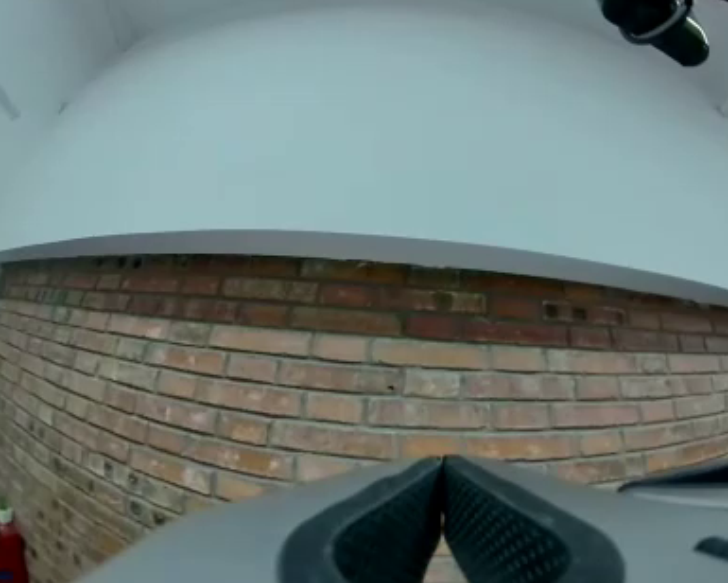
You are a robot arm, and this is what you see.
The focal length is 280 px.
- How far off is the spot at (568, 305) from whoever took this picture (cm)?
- The spot at (568, 305) sits about 52.3 cm away.
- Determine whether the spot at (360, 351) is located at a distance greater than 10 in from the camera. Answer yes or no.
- Yes
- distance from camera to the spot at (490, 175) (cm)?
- The spot at (490, 175) sits about 51.1 cm away.
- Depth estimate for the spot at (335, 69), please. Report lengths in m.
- It's roughly 0.749 m from the lens.
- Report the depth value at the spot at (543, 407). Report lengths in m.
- Approximately 0.445 m.
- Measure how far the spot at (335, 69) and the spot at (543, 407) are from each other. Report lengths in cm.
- Somewhere around 102.5 cm.
